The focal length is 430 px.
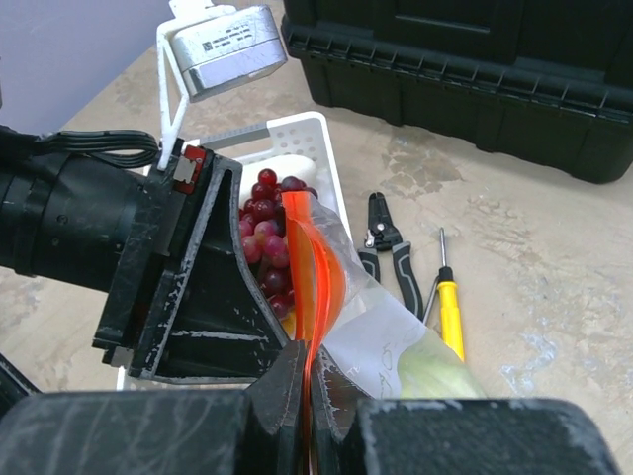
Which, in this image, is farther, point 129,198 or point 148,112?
point 148,112

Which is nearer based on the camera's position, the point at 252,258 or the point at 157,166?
the point at 157,166

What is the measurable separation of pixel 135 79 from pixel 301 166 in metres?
0.435

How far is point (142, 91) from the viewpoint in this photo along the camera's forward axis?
2.337 ft

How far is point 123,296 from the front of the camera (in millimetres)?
168

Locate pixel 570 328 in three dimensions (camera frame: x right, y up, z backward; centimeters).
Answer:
(22.5, -8.1, -38.0)

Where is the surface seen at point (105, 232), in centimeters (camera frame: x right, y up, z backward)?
(-8.5, 0.2, -17.2)

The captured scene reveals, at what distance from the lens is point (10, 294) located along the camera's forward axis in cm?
53.0

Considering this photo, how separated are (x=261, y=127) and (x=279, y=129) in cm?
2.0

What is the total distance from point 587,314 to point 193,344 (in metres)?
0.355

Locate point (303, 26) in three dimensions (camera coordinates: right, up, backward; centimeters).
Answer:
(-1.6, 24.3, -49.5)

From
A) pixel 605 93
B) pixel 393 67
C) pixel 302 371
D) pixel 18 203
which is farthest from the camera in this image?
pixel 393 67

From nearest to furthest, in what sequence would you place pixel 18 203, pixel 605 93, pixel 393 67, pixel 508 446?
1. pixel 508 446
2. pixel 18 203
3. pixel 605 93
4. pixel 393 67

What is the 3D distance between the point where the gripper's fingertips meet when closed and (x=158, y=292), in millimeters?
69

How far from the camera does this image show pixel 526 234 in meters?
0.438

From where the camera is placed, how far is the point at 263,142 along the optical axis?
0.502m

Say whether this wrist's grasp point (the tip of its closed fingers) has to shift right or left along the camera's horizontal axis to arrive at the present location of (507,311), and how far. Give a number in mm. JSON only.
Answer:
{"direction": "right", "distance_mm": 182}

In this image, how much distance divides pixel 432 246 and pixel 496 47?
0.642 ft

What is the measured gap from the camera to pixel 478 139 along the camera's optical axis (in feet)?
1.612

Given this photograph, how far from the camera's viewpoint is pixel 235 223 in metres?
0.183

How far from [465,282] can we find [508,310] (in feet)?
0.153

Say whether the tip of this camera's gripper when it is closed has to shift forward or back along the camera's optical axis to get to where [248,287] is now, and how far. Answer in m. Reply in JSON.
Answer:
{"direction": "forward", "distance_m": 0.050}

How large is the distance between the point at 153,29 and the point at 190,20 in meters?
0.743

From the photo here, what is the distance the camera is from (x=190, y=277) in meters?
0.185

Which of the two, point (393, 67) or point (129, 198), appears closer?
point (129, 198)

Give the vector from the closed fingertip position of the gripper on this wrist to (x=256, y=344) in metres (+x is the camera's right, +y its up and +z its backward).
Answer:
(-0.025, -0.014, -0.060)

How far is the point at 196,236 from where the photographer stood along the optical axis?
175mm
